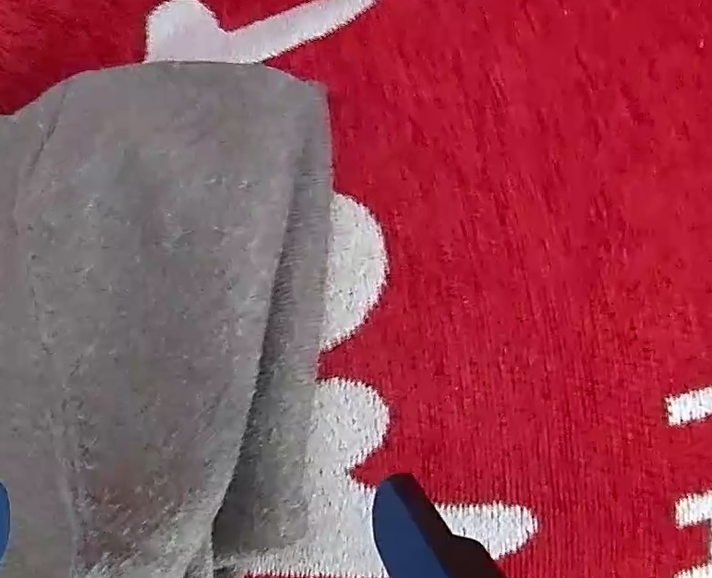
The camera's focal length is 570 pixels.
pixel (x=585, y=203) distance from viewpoint ... 15.9 centimeters
range to pixel (x=373, y=60) ... 19.4 centimeters
pixel (x=454, y=469) depth (from camera) ... 15.4 centimeters
pixel (x=367, y=489) depth ... 15.9 centimeters
depth at pixel (x=553, y=205) ... 16.2 centimeters
pixel (x=123, y=84) distance from viewpoint ... 17.6 centimeters
pixel (x=628, y=506) depth ... 13.7 centimeters
